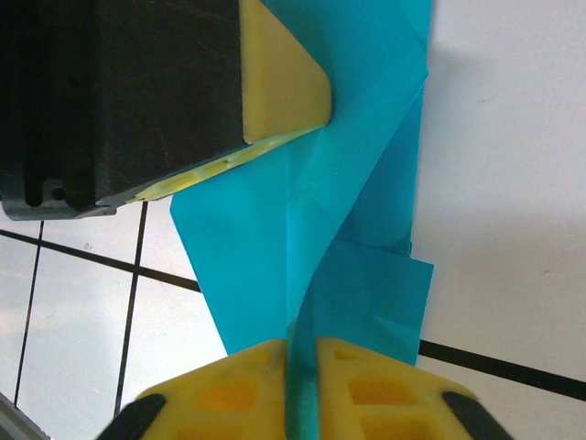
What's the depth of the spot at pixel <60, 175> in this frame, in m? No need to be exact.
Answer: Around 0.08 m.
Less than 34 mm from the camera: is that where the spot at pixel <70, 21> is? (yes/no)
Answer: No.
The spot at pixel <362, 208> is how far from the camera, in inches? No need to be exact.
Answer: Around 4 in.
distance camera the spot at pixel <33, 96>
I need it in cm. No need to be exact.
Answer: Around 8 cm.
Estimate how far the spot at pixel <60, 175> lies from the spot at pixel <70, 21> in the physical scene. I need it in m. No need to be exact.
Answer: Around 0.03 m.
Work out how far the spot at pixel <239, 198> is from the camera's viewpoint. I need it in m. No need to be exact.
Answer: Around 0.13 m.
